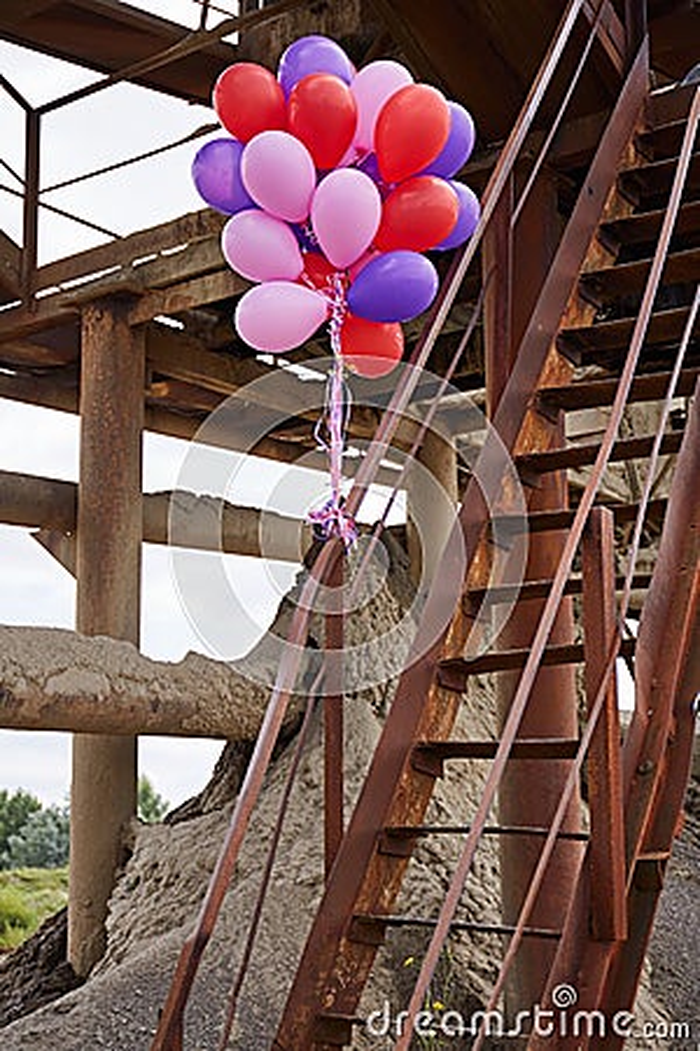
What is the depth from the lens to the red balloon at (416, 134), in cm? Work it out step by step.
Opposite edges: (412, 83), (412, 178)
Real size across the view ≈ 27.1 cm
Apparent size = 178 - 83 = 95 px
Focal length ≈ 1540 px
Distance from the camera = focal length * real size / apparent size = 1540 * 27.1 / 95 = 439.3 cm
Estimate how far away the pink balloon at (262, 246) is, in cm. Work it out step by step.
Opposite edges: (221, 249), (300, 249)
Real size across the view ≈ 22.7 cm
Apparent size = 300 - 221 = 79 px
Distance from the camera = focal length * real size / apparent size = 1540 * 22.7 / 79 = 442.5 cm
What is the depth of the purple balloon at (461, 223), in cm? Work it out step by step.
Opposite edges: (459, 181), (446, 251)
Real size across the view ≈ 22.0 cm
Apparent size = sqrt((459 - 446)^2 + (251 - 181)^2) = 71 px
Distance from the camera = focal length * real size / apparent size = 1540 * 22.0 / 71 = 477.2 cm
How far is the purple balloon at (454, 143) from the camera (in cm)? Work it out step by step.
Opposite edges: (463, 106), (437, 177)
Real size across the view ≈ 22.6 cm
Apparent size = sqrt((463 - 437)^2 + (177 - 106)^2) = 76 px
Distance from the camera = focal length * real size / apparent size = 1540 * 22.6 / 76 = 457.9 cm
